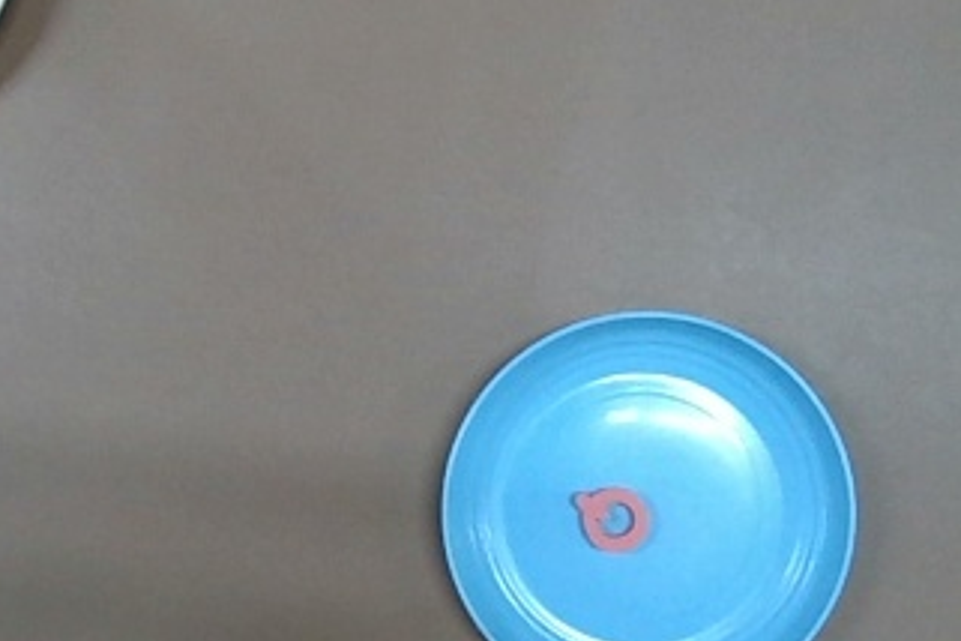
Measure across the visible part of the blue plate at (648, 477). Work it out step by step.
Real size ≈ 19.7 cm
Edges: (444, 513), (854, 513)
Size in the image = 854 - 444 = 410 px
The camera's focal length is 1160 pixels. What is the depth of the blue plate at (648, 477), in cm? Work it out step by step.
Depth = focal length * real size / size in the image = 1160 * 19.7 / 410 = 55.7 cm
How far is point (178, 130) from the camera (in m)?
0.615
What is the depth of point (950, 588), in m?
0.565
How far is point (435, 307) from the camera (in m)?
0.598
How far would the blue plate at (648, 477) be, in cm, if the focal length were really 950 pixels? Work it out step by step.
Depth = focal length * real size / size in the image = 950 * 19.7 / 410 = 45.6 cm
